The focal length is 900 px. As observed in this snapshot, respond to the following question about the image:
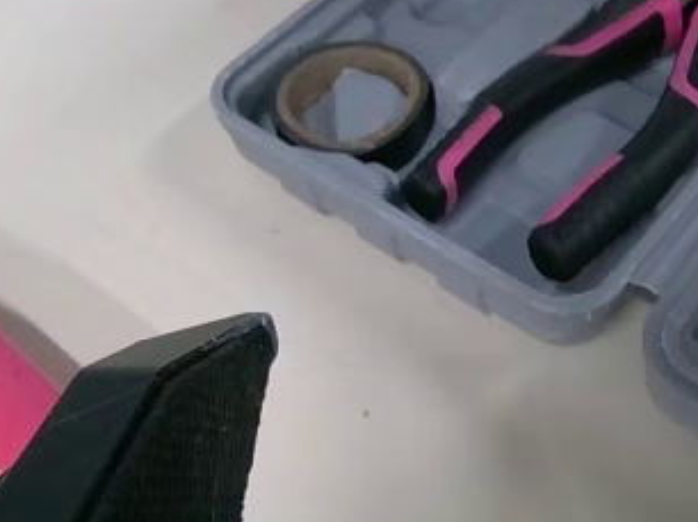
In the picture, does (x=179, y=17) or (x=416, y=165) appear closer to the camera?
(x=416, y=165)

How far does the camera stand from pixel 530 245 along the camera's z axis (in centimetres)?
20.5

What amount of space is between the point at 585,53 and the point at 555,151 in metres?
0.03

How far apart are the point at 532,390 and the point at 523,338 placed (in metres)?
0.01

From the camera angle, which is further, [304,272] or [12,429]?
[304,272]

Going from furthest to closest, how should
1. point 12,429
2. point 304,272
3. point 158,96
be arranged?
1. point 158,96
2. point 304,272
3. point 12,429

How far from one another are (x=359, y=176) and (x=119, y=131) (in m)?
0.08

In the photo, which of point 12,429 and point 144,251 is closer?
point 12,429

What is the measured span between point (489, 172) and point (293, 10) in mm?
95

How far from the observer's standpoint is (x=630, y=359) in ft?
0.62

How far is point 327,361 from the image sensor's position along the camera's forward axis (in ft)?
0.66

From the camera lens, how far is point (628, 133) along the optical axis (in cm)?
22.5

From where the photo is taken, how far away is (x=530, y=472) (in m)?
0.18

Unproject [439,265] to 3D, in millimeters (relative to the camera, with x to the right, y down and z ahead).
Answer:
(21, 1, 202)

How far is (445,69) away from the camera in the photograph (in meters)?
0.24

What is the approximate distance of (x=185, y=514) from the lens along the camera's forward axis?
0.258 feet

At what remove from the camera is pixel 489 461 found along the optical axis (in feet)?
0.59

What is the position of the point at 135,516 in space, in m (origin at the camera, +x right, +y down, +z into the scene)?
(-0.016, 0.019, 0.070)

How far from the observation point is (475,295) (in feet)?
0.66

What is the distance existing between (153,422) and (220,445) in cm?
1.7

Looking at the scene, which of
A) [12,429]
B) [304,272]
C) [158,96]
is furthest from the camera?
[158,96]

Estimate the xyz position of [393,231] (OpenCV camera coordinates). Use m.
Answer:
(0.011, -0.007, 0.207)
